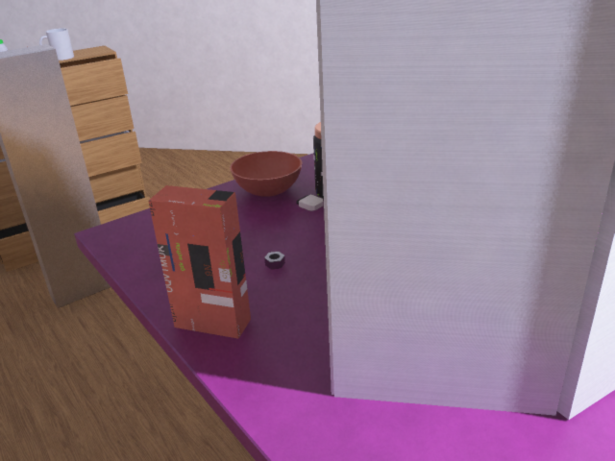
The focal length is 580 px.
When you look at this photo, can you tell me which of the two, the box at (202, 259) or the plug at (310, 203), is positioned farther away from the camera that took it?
the plug
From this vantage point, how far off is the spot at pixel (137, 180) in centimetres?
about 282.5cm
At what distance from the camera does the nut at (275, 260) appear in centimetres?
about 83.8cm
